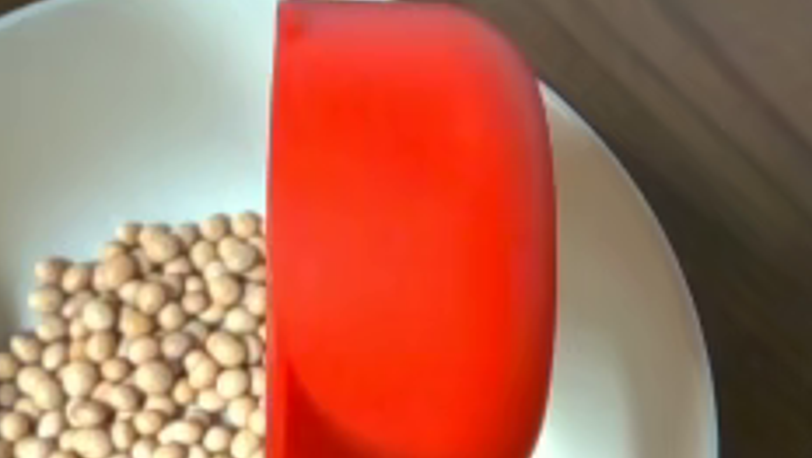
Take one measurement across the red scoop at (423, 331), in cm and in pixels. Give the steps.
True size: about 2.5 cm
Opposite edges: (266, 329), (553, 333)
Apparent size = sqrt((553 - 266)^2 + (333 - 329)^2) = 287 px
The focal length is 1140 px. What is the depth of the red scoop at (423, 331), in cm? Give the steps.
Depth = focal length * true size / apparent size = 1140 * 2.5 / 287 = 9.9 cm
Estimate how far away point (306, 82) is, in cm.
10.2
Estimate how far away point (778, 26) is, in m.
0.32
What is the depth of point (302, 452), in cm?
9.6
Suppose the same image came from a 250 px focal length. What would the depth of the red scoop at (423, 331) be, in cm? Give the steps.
Depth = focal length * true size / apparent size = 250 * 2.5 / 287 = 2.2 cm
